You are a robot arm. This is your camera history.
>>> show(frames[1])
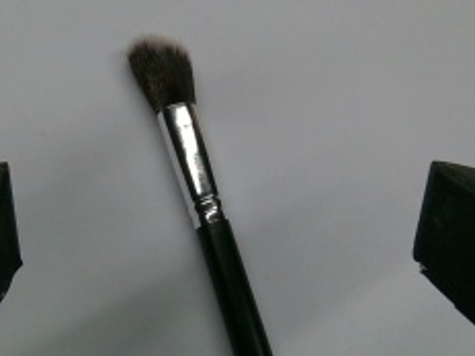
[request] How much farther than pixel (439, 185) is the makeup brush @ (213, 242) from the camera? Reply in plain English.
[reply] By about 5.3 centimetres.
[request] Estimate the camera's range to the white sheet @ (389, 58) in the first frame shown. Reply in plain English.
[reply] 20.4 centimetres.
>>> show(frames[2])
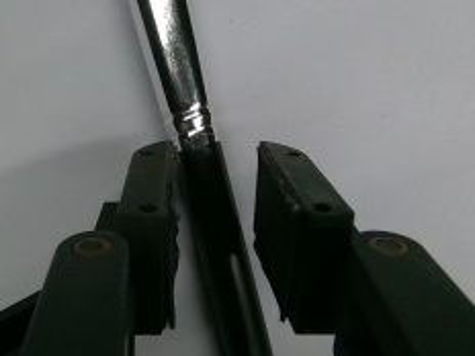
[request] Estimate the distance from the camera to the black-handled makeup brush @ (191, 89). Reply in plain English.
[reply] About 9.6 centimetres.
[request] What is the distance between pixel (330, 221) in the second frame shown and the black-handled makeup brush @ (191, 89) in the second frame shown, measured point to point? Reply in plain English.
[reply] It comes to 4.3 centimetres.
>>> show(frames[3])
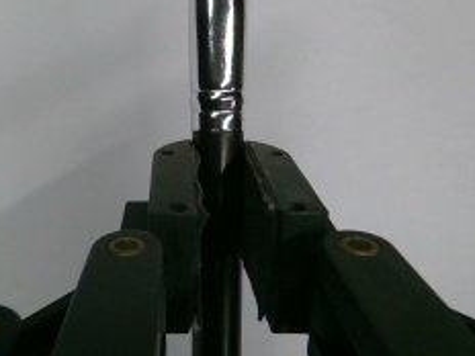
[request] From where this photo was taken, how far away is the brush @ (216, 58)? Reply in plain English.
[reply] 8.7 centimetres.
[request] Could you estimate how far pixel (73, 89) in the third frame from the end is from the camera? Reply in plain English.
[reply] Looks like 16.0 centimetres.
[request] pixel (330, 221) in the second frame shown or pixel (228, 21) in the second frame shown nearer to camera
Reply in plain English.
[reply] Looks like pixel (330, 221) in the second frame shown.
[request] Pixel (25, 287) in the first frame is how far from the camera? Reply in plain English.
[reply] It's roughly 13.2 centimetres from the lens.
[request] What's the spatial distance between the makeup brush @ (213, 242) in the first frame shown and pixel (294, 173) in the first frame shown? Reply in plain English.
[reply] Approximately 4.3 centimetres.
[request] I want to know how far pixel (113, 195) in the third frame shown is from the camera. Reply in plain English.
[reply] 14.1 centimetres, roughly.
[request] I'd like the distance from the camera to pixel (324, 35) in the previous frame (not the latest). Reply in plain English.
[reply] Pixel (324, 35) in the previous frame (not the latest) sits about 12.1 centimetres away.
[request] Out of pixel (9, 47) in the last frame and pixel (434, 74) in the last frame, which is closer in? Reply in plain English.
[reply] Pixel (9, 47) in the last frame is nearer the lens.
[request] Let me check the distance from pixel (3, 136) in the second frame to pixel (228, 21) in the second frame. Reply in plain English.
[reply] Roughly 6.2 centimetres.
